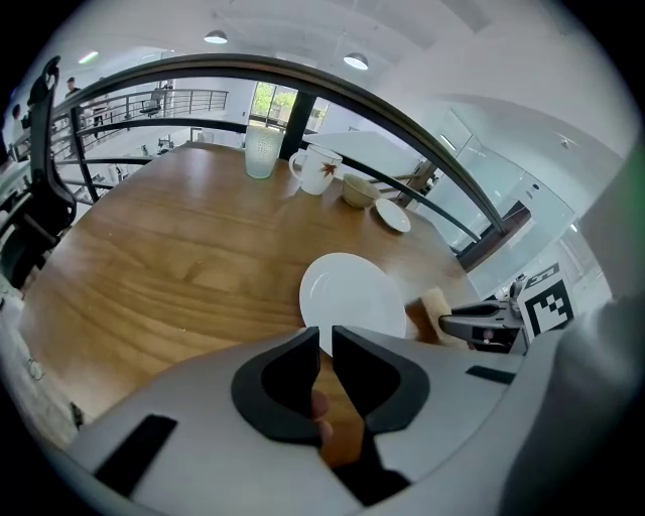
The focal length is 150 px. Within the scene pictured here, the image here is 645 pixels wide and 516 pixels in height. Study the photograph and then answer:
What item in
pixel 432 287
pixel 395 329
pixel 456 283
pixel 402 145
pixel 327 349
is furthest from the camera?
pixel 402 145

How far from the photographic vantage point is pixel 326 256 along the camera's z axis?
0.682 feet

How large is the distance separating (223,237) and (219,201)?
85mm

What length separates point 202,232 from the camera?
0.550 ft

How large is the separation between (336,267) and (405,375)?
0.168 meters

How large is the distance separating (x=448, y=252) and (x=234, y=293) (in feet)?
2.153

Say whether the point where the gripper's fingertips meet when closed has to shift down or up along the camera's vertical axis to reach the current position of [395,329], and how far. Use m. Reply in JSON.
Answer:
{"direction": "down", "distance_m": 0.042}

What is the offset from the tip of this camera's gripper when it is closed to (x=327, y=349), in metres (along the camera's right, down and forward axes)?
(-0.005, 0.035, 0.022)

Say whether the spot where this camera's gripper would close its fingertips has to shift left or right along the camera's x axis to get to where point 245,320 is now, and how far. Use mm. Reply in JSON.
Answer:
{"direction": "left", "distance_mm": 84}

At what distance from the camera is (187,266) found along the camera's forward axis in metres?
0.136

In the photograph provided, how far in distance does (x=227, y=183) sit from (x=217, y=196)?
4.7 centimetres

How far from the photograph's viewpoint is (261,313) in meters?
0.141

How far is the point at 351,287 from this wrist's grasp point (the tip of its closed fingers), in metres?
0.096

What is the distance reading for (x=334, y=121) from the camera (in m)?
2.475

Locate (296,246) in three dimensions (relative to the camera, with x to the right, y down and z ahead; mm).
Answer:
(-39, -14, 216)

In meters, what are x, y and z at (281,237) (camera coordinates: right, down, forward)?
(-0.062, -0.028, 0.216)

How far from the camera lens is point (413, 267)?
0.303m

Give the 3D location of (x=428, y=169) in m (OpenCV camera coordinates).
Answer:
(1.469, -1.220, 1.728)

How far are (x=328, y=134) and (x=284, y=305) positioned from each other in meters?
1.857

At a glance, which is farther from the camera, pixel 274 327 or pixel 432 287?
pixel 432 287

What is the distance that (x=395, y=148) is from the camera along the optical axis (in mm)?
1641

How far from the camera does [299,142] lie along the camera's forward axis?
42.7 centimetres

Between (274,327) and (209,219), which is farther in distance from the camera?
(209,219)

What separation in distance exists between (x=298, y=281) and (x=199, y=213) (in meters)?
0.180

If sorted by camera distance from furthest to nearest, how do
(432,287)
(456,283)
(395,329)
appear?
(456,283), (432,287), (395,329)

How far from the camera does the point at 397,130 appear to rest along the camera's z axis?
38.6 cm
